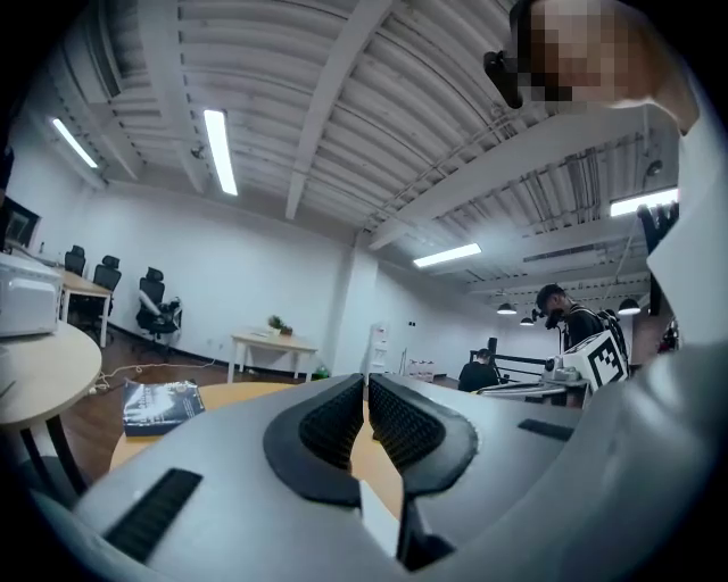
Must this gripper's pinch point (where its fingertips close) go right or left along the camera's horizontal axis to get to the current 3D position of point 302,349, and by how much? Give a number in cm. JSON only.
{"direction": "left", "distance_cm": 76.1}

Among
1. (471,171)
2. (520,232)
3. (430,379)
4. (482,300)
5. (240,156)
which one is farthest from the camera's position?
(482,300)

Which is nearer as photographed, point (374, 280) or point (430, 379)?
point (374, 280)

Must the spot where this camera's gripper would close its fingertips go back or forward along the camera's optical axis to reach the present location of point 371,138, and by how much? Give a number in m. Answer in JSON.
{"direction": "forward", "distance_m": 1.351}

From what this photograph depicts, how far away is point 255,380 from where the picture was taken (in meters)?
2.125

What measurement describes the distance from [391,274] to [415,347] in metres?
1.870

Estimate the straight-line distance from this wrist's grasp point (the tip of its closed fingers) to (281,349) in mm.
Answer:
2050

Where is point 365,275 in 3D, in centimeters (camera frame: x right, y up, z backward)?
(0.8, 28.7, -327.5)

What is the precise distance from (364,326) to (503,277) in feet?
13.232

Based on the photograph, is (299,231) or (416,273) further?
(416,273)

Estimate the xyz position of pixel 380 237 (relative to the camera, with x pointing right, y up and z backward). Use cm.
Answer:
(27.1, 95.7, -297.0)

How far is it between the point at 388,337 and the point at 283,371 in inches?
81.51

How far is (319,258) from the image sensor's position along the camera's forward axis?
3.088m

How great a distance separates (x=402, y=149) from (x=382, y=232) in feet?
4.873

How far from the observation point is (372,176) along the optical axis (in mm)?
2030

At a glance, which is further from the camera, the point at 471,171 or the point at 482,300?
the point at 482,300

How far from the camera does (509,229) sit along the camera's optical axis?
223.8 centimetres

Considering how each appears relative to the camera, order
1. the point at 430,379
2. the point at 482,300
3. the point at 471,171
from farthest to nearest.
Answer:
the point at 482,300
the point at 430,379
the point at 471,171

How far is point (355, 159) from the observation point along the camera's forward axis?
5.807 feet

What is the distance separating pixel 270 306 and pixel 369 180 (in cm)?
246.7

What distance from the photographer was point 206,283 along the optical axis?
2.159 meters

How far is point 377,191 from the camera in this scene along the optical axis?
7.476 feet

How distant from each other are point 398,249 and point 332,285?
1796 millimetres

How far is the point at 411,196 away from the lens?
223.3 centimetres

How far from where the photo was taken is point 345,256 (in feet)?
10.964

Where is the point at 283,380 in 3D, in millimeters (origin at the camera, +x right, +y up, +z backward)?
(-1316, -1454, -2438)

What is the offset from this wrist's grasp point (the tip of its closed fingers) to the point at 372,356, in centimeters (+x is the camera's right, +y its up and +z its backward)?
(12.9, -120.1, -302.3)
